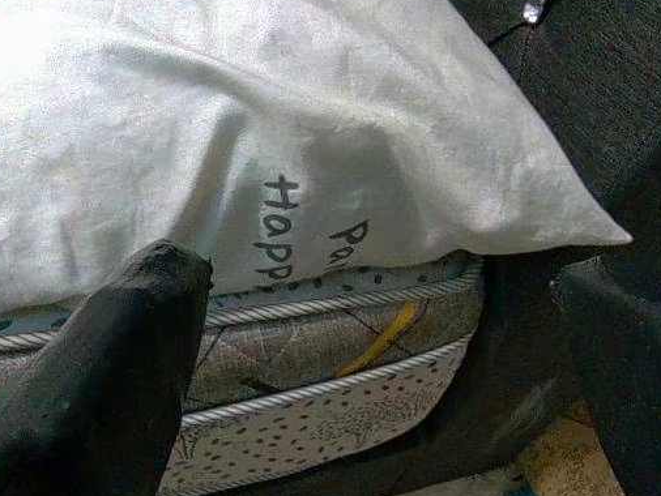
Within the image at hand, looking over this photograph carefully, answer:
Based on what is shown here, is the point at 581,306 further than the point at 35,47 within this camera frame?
No

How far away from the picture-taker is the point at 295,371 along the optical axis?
34.8 centimetres

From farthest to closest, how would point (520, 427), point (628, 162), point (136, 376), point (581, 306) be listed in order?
point (520, 427) > point (628, 162) > point (581, 306) > point (136, 376)

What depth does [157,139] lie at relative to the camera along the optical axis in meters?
0.25

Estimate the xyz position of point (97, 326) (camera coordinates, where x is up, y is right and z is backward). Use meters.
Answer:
(-0.010, -0.029, -0.066)

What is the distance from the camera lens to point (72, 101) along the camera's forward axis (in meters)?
0.25

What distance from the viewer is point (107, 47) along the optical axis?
248 millimetres

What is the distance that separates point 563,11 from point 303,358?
0.27m

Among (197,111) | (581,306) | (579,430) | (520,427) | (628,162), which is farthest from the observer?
(579,430)

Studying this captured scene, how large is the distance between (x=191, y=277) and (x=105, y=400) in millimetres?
32

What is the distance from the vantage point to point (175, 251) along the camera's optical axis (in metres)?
0.09

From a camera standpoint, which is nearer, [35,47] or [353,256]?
[35,47]

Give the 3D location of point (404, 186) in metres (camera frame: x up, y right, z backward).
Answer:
(0.031, 0.037, -0.270)

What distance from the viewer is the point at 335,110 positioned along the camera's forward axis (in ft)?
0.82

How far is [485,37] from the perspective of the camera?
384 millimetres

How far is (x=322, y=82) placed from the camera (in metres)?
0.25

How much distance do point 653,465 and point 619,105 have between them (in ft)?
0.90

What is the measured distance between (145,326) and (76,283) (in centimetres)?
21.5

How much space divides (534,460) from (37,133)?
0.71 m

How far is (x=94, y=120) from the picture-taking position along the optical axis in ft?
0.81

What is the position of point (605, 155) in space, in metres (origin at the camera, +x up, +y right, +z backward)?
(0.053, 0.159, -0.305)

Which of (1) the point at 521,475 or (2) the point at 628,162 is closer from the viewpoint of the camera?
(2) the point at 628,162

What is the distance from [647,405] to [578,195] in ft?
0.73
